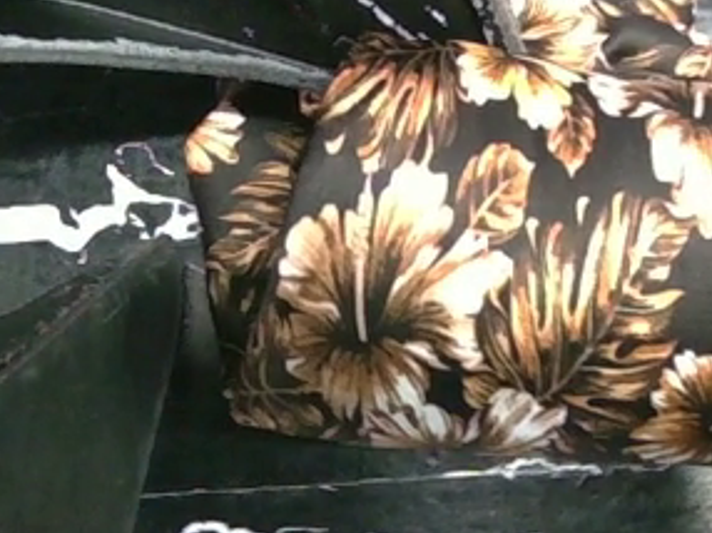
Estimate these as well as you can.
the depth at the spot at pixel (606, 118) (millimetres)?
That's 112 mm.
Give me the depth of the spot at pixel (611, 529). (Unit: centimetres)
15.6 cm, roughly.
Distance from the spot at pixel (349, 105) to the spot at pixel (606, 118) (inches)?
Looks like 1.2 in.
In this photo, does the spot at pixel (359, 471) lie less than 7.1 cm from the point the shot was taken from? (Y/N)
N
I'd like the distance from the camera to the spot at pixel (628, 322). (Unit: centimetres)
Looks like 10.6 cm.
